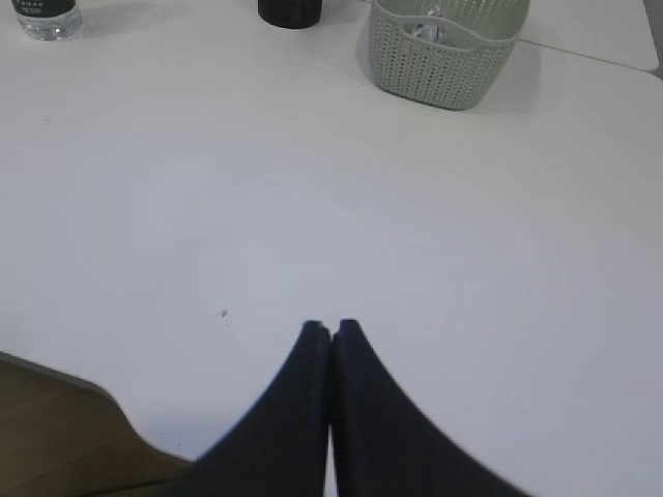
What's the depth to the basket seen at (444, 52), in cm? 48
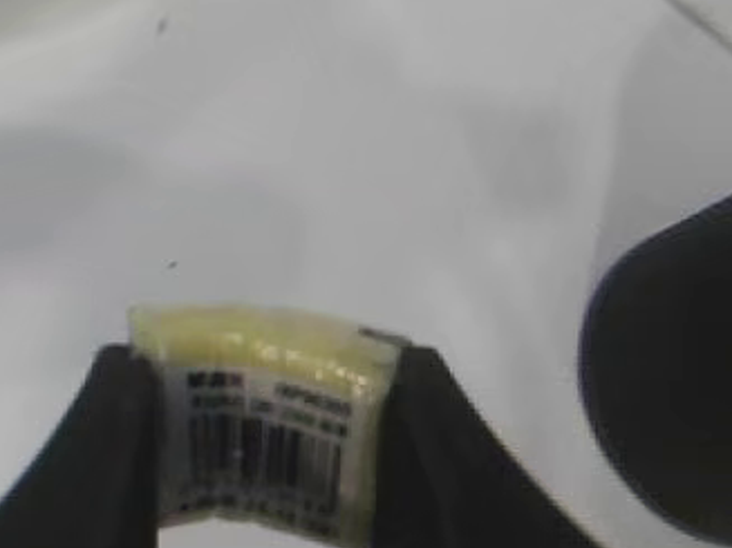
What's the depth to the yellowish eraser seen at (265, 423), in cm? 11
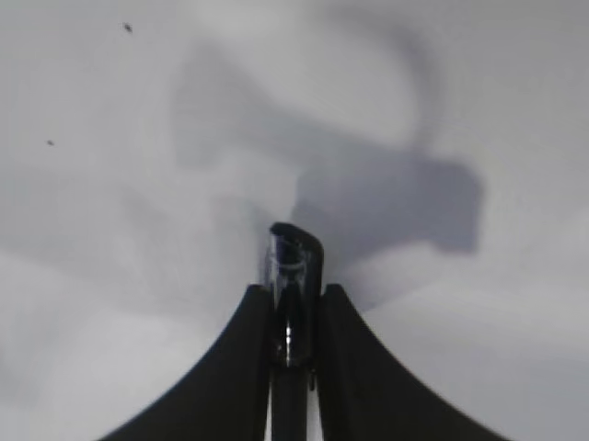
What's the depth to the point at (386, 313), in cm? 13
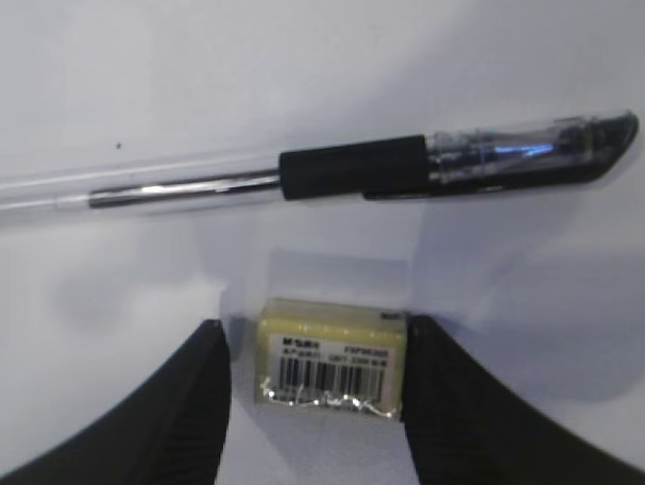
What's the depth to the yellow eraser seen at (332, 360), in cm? 11
